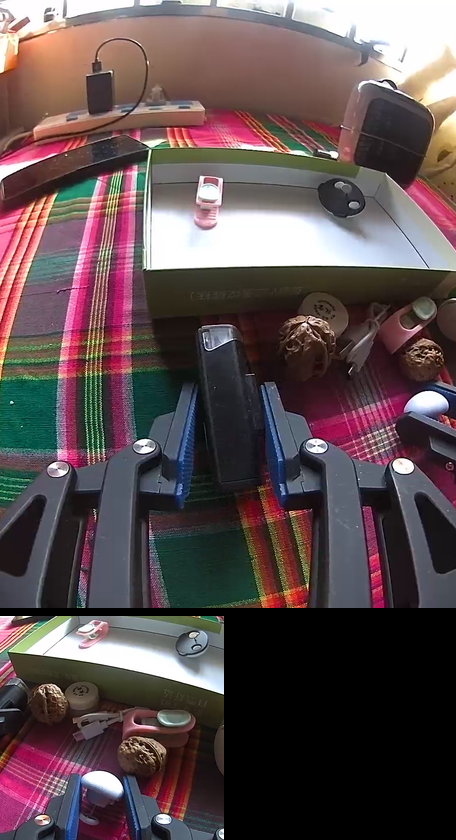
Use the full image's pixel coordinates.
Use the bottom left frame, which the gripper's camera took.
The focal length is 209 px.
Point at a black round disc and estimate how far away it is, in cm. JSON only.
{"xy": [191, 644], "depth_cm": 20.1}
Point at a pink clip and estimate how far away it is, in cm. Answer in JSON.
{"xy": [93, 633], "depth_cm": 24.2}
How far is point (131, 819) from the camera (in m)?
0.083
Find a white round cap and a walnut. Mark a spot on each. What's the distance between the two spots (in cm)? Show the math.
White round cap: at (83, 699), depth ≈ 15.5 cm
Walnut: at (142, 756), depth ≈ 11.5 cm
Offset in the image plane ≈ 5.3 cm
Depth offset = 15.5 - 11.5 = 4.0 cm
Total distance = sqrt(offset in the image plane^2 + depth offset^2) = sqrt(5.3^2 + 4.0^2) = 6.6 cm
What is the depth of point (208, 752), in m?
0.137
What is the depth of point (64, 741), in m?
0.155
